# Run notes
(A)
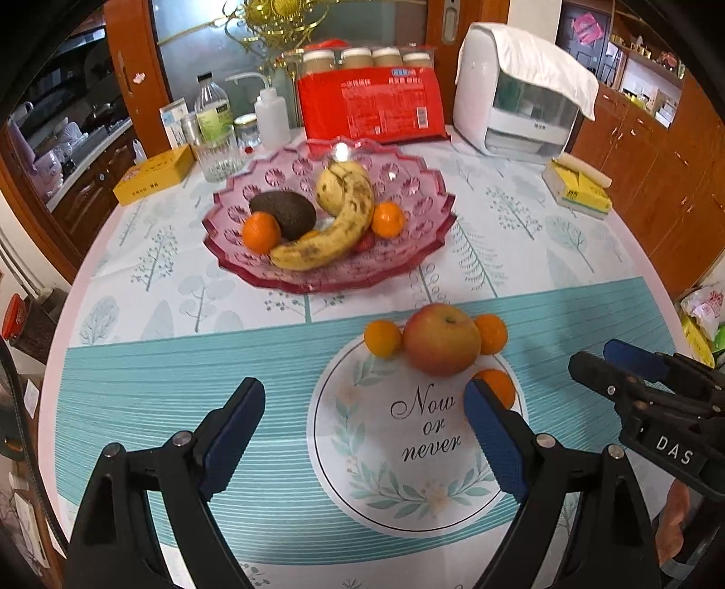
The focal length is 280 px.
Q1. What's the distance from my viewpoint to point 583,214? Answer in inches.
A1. 15.4

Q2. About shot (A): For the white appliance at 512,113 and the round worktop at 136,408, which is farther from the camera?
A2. white appliance

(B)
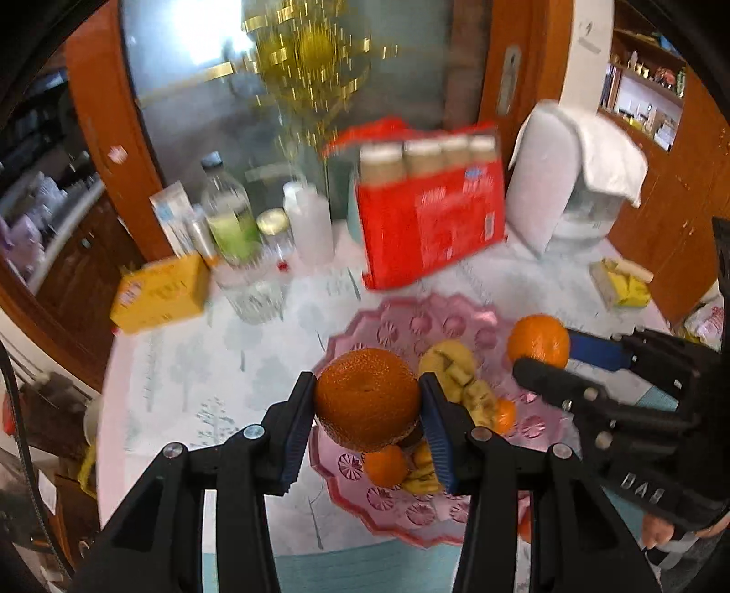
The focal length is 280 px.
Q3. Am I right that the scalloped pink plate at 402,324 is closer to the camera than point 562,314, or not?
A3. Yes

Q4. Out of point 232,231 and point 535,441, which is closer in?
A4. point 535,441

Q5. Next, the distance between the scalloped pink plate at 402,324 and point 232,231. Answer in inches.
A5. 11.0

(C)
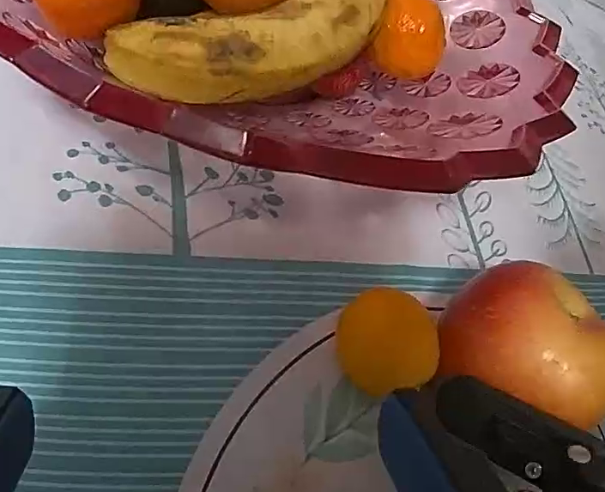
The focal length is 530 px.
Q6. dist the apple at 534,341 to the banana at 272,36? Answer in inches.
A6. 4.9

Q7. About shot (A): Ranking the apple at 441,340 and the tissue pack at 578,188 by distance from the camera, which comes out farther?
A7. tissue pack

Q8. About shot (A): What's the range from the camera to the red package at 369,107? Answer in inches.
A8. 15.2

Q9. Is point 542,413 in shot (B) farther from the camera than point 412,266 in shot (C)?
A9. Yes

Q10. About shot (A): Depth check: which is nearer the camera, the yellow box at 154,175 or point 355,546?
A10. point 355,546

